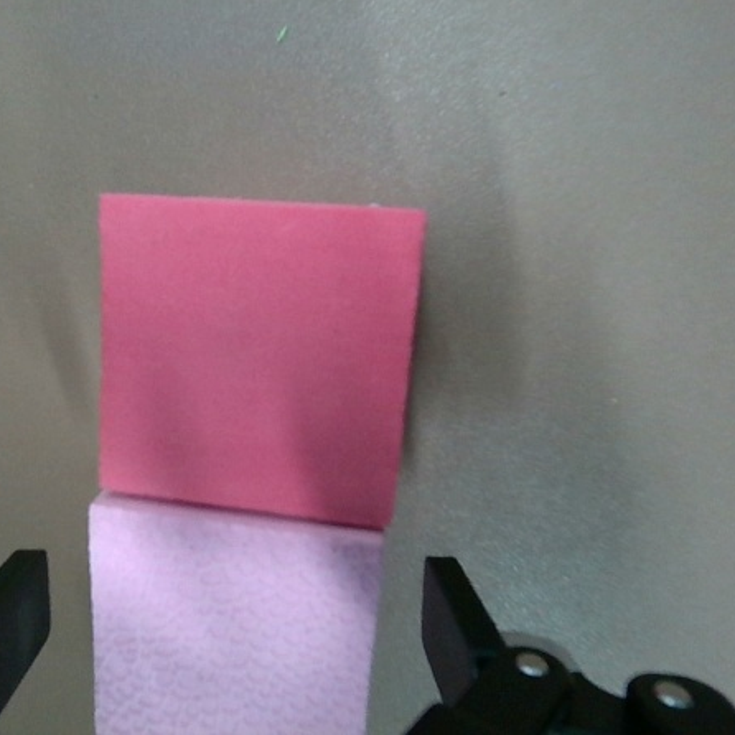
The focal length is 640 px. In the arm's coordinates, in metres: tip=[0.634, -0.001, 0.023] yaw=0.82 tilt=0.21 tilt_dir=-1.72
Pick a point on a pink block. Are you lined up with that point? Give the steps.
Pink block: at (259, 318)
Spot straight below the gripper: (237, 587)
Error right in the image: about 0.014 m
Error up in the image: about 0.076 m
Image right, in the arm's axes = (cos(yaw), sin(yaw)) = (cos(0.82), sin(0.82)) = (0.682, 0.731)
Image up, in the arm's axes = (-sin(yaw), cos(yaw)) = (-0.731, 0.682)
Move = error right * image right + error up * image up = 0.014 * (0.682, 0.731) + 0.076 * (-0.731, 0.682) = (-0.046, 0.062) m
Target = tip + move = (0.634, -0.001) + (-0.046, 0.062) = (0.588, 0.061) m
Distance to move = sqrt((-0.046)^2 + 0.062^2) = 0.077 m
Lined up (within 0.02 m)? 0.077 >= 0.02, so no
